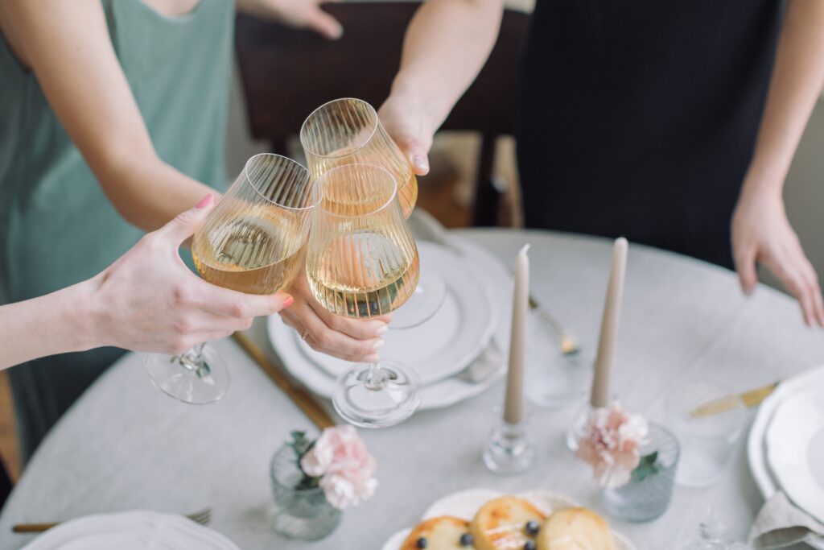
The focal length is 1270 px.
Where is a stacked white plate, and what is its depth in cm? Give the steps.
Location: (431, 337)
Edges: (298, 378), (510, 299)
Size in pixels = sqrt((510 - 298)^2 + (378 - 299)^2) = 226 px
Physical size ≈ 24.5 cm
Depth = focal length * physical size / size in pixels = 1270 * 24.5 / 226 = 137.7 cm
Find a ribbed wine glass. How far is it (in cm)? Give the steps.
Location: (364, 280)
Edges: (351, 164), (381, 426)
Size in pixels = sqrt((381 - 351)^2 + (426 - 164)^2) = 264 px
Physical size ≈ 21.3 cm
Depth = focal length * physical size / size in pixels = 1270 * 21.3 / 264 = 102.5 cm
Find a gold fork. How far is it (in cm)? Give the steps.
Location: (43, 527)
Edges: (11, 529), (211, 516)
Size in pixels = sqrt((211 - 11)^2 + (529 - 516)^2) = 200 px
Physical size ≈ 19.1 cm
Depth = focal length * physical size / size in pixels = 1270 * 19.1 / 200 = 121.3 cm
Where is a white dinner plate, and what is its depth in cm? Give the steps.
Location: (430, 390)
Edges: (292, 374), (511, 308)
Size in pixels = sqrt((511 - 292)^2 + (374 - 308)^2) = 229 px
Physical size ≈ 24.5 cm
Depth = focal length * physical size / size in pixels = 1270 * 24.5 / 229 = 135.9 cm
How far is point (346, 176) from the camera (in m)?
1.029
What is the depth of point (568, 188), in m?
1.728
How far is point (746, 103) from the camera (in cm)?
155.1
